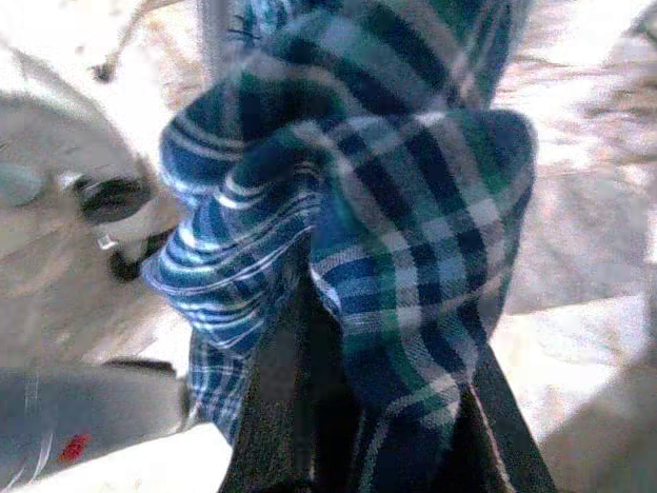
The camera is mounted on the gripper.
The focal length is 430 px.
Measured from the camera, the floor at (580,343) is 33.3 inches away.
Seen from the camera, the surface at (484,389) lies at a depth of 2.5 inches.
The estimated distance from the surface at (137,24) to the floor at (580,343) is 47.9 inches.
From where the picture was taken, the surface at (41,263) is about 32.7 inches away.
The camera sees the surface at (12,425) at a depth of 10.7 inches.
